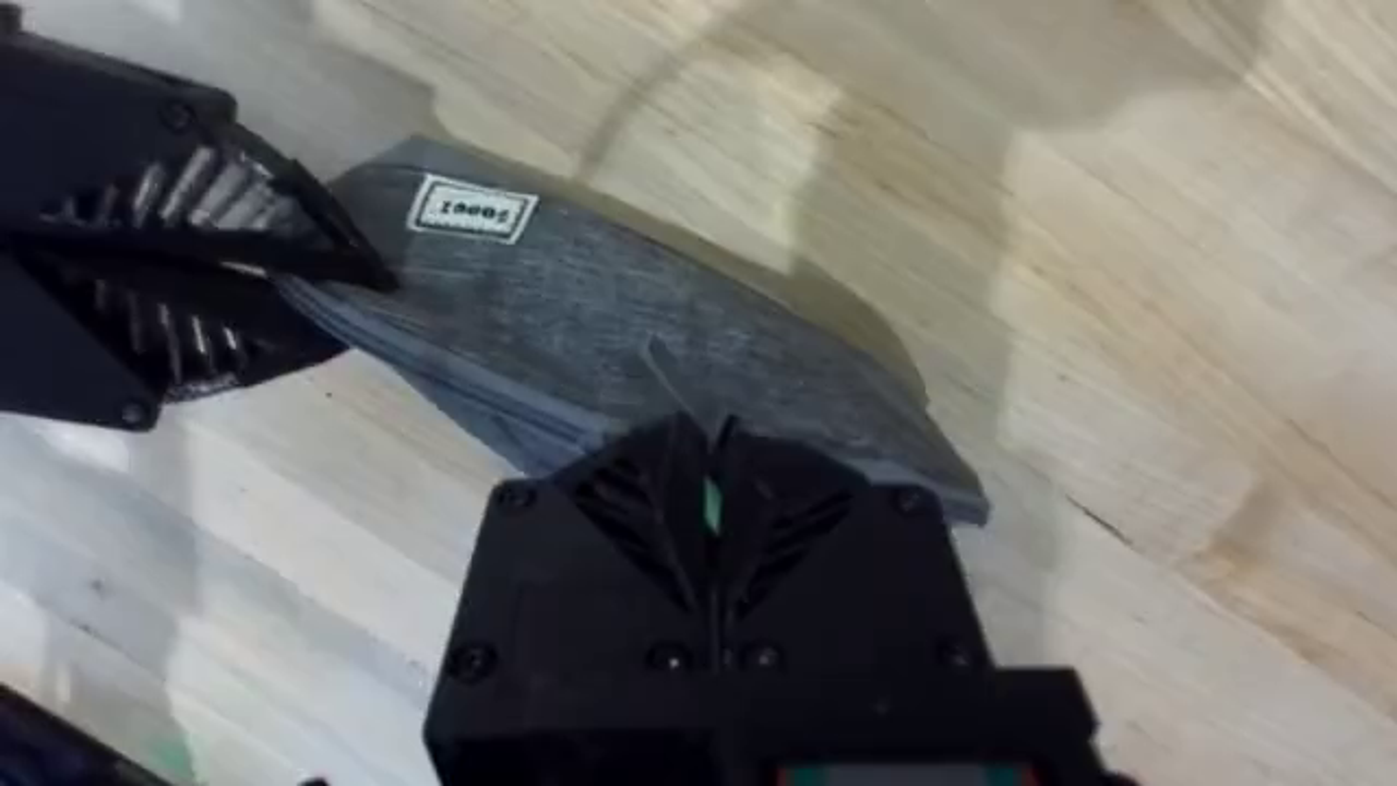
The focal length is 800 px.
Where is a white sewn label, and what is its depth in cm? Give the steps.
Position in the image: (459, 208)
Edge pixels: (416, 201), (528, 223)
Apparent size = √((528 - 416)² + (223 - 201)²) = 114 px
Physical size ≈ 3.6 cm
Distance from the camera = focal length · physical size / apparent size = 800 · 3.6 / 114 = 25.3 cm
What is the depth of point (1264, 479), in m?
0.279
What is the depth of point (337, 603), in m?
0.352
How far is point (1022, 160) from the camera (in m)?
0.260
